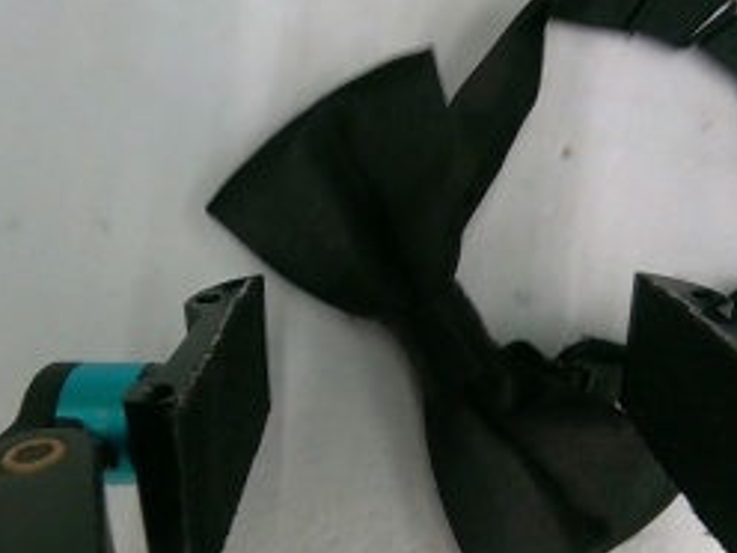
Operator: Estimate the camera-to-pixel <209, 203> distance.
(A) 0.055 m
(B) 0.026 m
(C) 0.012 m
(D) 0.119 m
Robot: (D) 0.119 m
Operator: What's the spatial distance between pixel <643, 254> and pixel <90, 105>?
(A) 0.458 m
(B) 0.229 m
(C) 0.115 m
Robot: (C) 0.115 m
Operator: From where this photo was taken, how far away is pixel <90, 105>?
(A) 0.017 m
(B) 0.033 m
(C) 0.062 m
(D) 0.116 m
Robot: (D) 0.116 m
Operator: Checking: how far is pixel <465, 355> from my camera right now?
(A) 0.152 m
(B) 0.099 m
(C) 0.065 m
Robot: (B) 0.099 m
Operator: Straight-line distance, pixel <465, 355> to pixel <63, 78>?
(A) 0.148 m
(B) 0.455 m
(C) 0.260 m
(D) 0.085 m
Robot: (D) 0.085 m
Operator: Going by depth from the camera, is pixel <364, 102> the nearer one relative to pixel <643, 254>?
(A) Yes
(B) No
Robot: (A) Yes
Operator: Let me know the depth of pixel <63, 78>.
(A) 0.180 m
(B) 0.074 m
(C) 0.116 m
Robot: (C) 0.116 m
